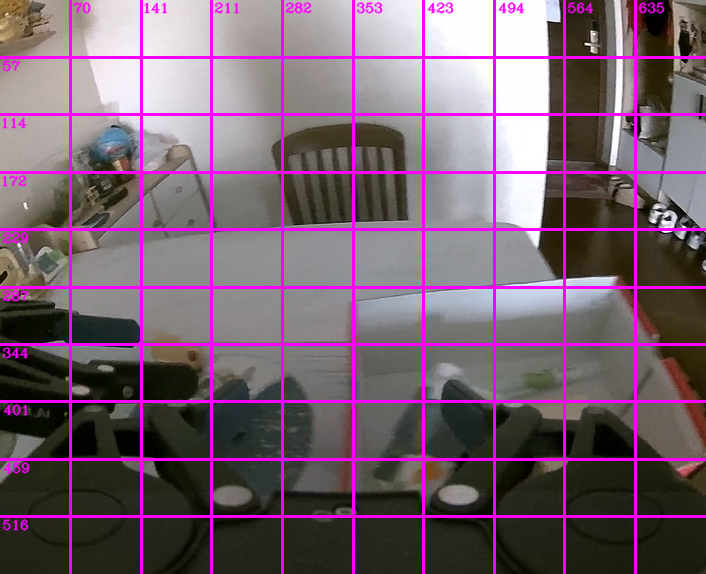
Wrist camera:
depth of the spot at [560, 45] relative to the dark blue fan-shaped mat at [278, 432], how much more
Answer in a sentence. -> Relative to the camera, the spot at [560, 45] is deeper than the dark blue fan-shaped mat at [278, 432] by 1.695 m.
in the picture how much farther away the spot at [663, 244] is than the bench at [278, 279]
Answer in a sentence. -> In this image, the spot at [663, 244] is behind the bench at [278, 279] by roughly 1.114 m.
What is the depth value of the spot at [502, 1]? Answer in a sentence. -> The z-distance from the camera to the spot at [502, 1] is 0.867 m.
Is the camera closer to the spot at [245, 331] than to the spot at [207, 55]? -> yep
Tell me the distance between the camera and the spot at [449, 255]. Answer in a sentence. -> The spot at [449, 255] lies at roughly 0.575 m from the camera.
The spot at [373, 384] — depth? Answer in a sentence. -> Looking through the camera, the spot at [373, 384] is about 0.402 m away.
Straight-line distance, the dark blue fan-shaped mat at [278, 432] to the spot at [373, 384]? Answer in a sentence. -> The distance from the dark blue fan-shaped mat at [278, 432] to the spot at [373, 384] is 0.114 m.
